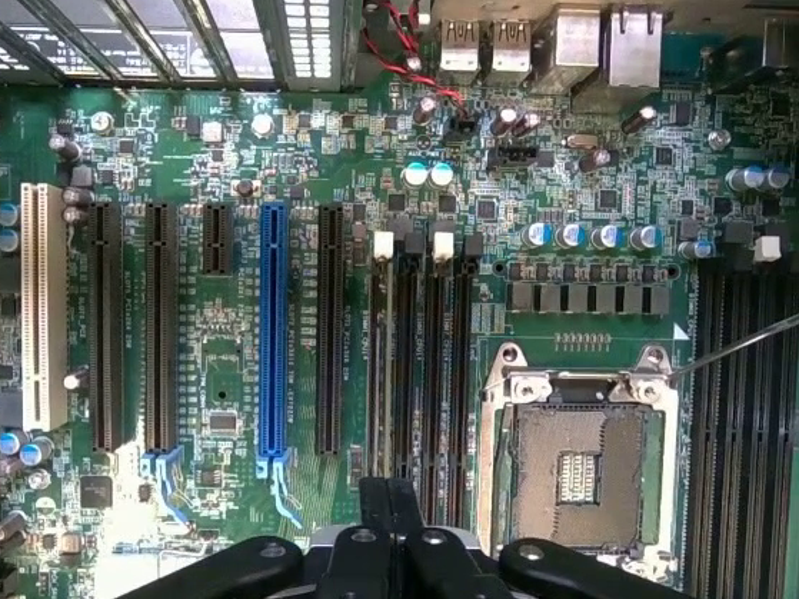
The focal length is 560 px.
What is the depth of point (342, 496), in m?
0.213
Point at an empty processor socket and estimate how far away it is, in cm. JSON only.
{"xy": [583, 466], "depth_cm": 21.3}
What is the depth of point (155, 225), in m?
0.199
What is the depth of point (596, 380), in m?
0.211
